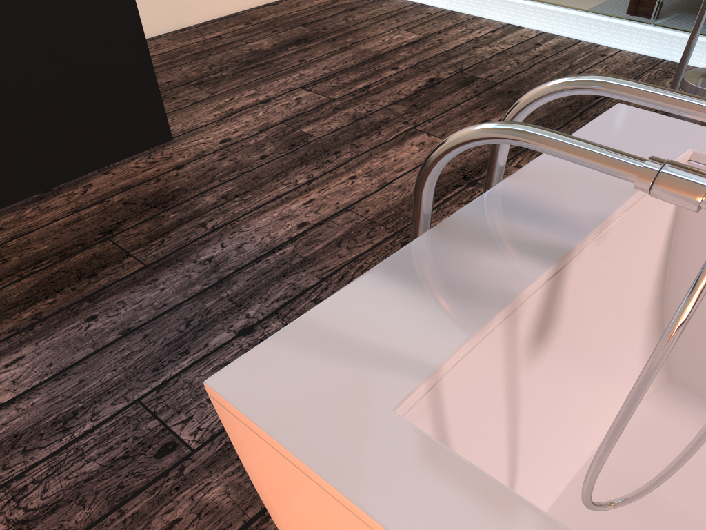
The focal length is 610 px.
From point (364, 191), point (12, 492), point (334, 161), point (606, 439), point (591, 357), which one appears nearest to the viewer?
point (606, 439)

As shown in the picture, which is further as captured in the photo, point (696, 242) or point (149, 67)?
point (149, 67)

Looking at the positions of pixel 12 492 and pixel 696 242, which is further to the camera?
pixel 12 492

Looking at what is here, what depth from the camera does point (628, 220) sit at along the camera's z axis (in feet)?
2.50

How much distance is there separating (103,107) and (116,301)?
0.82 metres

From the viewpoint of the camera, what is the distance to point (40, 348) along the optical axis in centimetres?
152

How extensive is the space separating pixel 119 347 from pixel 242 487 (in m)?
0.52

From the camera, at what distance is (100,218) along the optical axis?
1.95 meters

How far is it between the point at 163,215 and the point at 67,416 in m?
0.79

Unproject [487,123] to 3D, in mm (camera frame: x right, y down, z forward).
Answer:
(128, -159, 583)

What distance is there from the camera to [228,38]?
10.7 ft

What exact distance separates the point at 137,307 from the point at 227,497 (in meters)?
0.64

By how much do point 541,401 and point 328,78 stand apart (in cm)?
236

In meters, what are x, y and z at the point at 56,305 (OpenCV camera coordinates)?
(-0.79, 0.04, 1.63)

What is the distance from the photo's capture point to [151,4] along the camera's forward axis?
126 inches

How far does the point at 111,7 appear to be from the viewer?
6.42ft

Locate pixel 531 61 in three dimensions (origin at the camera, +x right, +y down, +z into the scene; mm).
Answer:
(859, -1095, 2932)

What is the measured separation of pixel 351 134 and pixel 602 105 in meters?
1.07

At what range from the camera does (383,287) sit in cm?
62

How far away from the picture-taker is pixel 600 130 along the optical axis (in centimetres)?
88

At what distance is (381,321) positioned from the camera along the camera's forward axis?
1.92 feet

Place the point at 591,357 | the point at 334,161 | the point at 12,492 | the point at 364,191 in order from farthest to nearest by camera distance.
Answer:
the point at 334,161 > the point at 364,191 > the point at 12,492 > the point at 591,357

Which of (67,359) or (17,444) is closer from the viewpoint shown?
(17,444)
